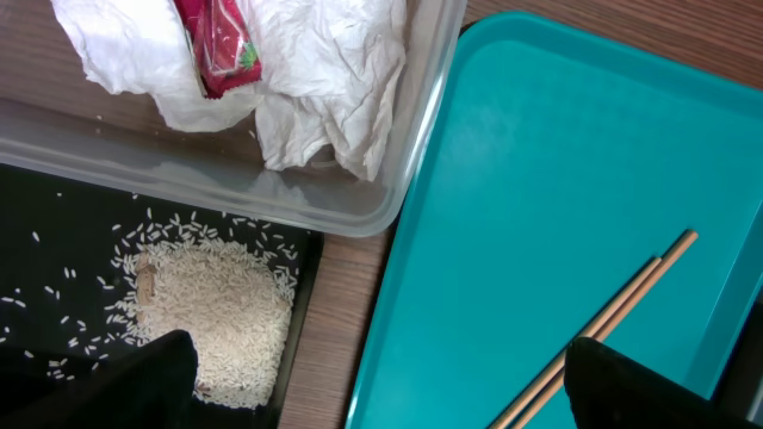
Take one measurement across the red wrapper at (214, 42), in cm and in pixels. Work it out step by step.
Actual size: about 3.2 cm
Opposite edges: (193, 50), (247, 32)
Size in the image = sqrt((247 - 193)^2 + (50 - 32)^2) = 57 px
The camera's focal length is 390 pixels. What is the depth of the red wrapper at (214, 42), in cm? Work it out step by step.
Depth = focal length * actual size / size in the image = 390 * 3.2 / 57 = 21.9 cm
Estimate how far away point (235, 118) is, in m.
0.244
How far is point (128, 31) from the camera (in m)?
0.224
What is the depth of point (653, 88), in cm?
28.3
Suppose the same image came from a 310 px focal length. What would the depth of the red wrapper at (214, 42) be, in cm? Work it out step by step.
Depth = focal length * actual size / size in the image = 310 * 3.2 / 57 = 17.4 cm
